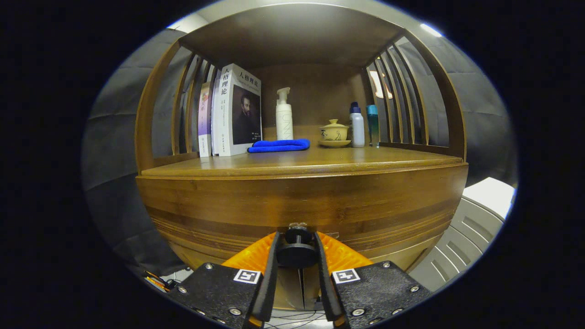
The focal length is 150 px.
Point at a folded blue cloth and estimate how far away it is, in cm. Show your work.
Location: (279, 145)
Endpoints: (250, 147), (310, 144)
Apparent span = √((310 - 250)² + (147 - 144)²) = 60 px
Actual span ≈ 14.2 cm
Depth = focal length × actual span / apparent span = 150 × 14.2 / 60 = 35.5 cm
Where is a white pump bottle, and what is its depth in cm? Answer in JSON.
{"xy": [284, 114], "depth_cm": 36.5}
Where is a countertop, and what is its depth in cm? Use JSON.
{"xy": [301, 165], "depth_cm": 13.3}
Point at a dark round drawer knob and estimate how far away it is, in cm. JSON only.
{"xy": [297, 251], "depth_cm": 10.3}
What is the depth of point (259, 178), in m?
0.13
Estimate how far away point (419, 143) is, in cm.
24.4
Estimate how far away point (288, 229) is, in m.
0.14
